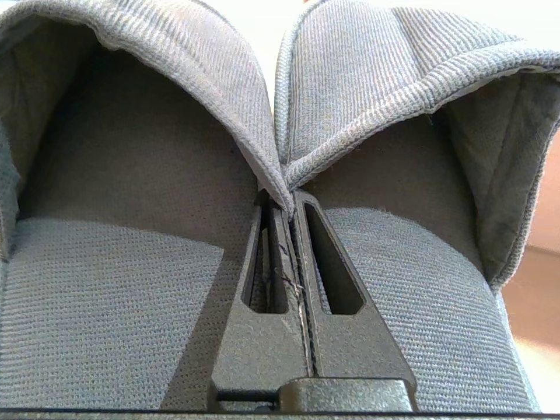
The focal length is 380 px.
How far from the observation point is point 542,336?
94.2 cm

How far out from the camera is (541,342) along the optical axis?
0.930 metres

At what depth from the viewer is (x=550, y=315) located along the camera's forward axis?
1002 mm

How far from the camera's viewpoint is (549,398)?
816 mm

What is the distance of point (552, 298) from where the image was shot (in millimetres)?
1047
